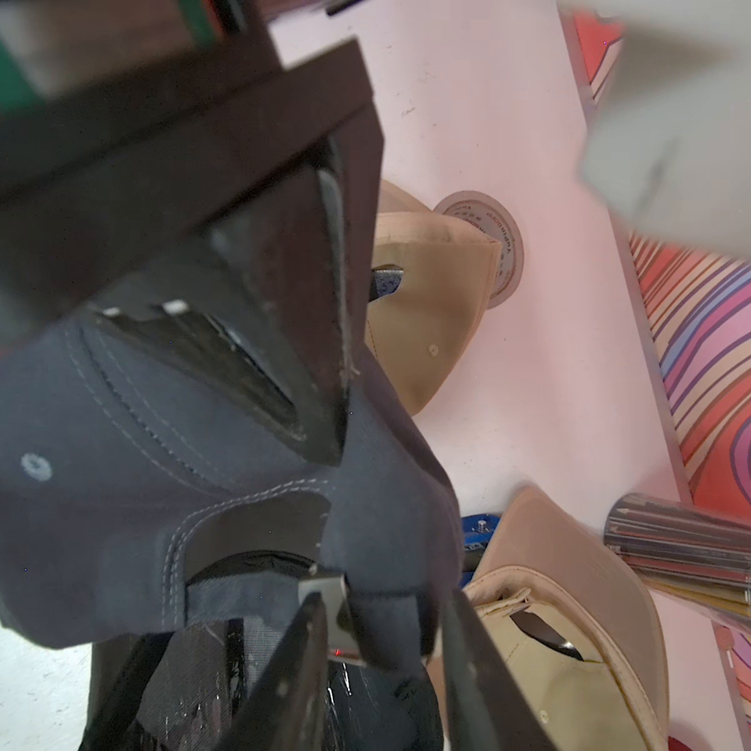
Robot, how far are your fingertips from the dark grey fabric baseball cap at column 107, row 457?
9.0 centimetres
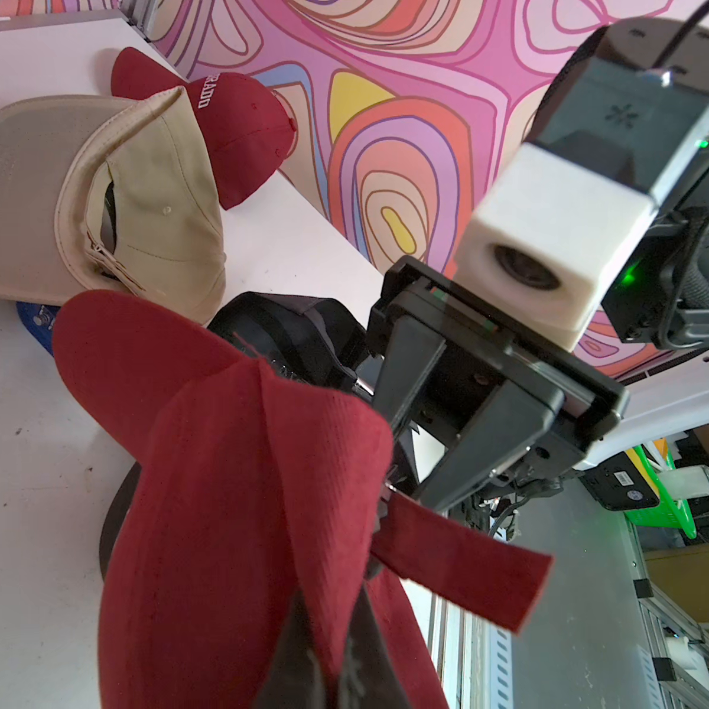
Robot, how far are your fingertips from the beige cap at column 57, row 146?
37.9 centimetres
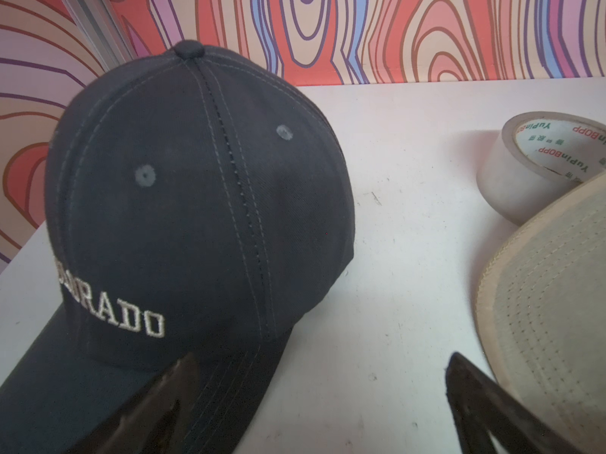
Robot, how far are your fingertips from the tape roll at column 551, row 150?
28.4 centimetres
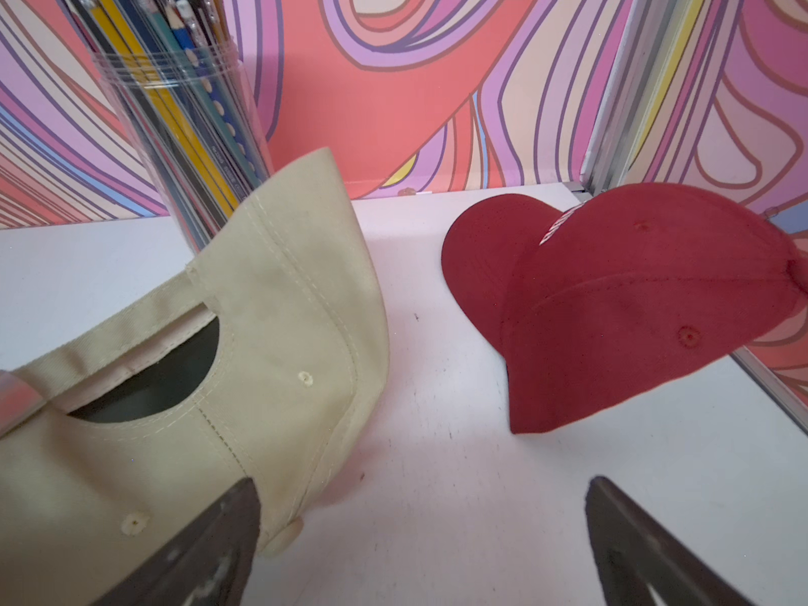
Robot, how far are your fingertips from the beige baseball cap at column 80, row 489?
15.7 centimetres
